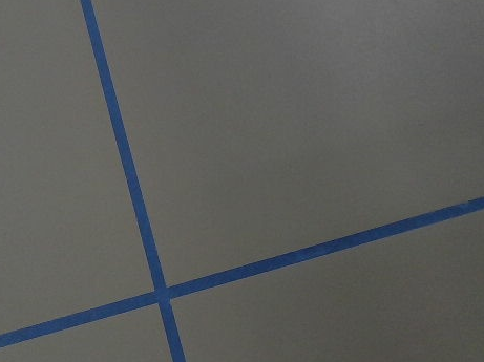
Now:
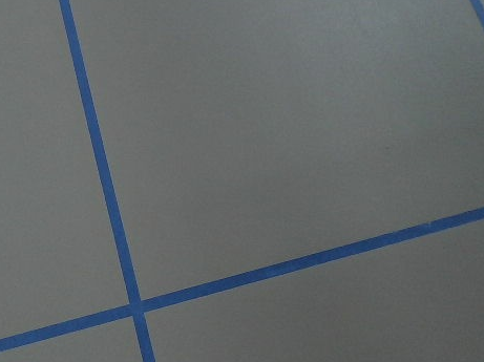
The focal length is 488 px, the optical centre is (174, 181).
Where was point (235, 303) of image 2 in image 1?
[264, 289]
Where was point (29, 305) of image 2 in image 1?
[52, 293]
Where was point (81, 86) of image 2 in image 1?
[99, 66]
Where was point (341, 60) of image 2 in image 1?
[371, 33]
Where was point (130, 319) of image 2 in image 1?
[156, 306]
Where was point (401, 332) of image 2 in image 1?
[438, 316]
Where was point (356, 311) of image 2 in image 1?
[390, 295]
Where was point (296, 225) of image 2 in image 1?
[326, 207]
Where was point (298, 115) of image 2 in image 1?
[327, 92]
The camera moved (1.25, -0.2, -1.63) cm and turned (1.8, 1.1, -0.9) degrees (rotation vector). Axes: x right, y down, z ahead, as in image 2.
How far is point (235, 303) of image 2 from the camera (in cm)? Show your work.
Match in image 1: (264, 289)
Lens distortion: small
With the camera's turn undone = (264, 289) rotated by (-1.8, -1.1, 0.9) degrees = (253, 306)
Parallax in x = 253 - 235 = 18 px
Pixels from centre = 253 - 174 = 79 px
Depth = (focal length * move right - pixels from centre * move ahead) / parallax = (488 * 1.25 - 79 * (-1.63)) / 18 = (610 - (-128.77)) / 18 = 738.77 / 18 = 41.0 cm
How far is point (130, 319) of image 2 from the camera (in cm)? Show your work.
Match in image 1: (156, 306)
Lens distortion: small
With the camera's turn undone = (156, 306) rotated by (-1.8, -1.1, 0.9) degrees = (144, 322)
Parallax in x = 144 - 130 = 14 px
Pixels from centre = 144 - 174 = -30 px
Depth = (focal length * move right - pixels from centre * move ahead) / parallax = (488 * 1.25 - (-30) * (-1.63)) / 14 = (610 - 48.9) / 14 = 561.1 / 14 = 40.1 cm
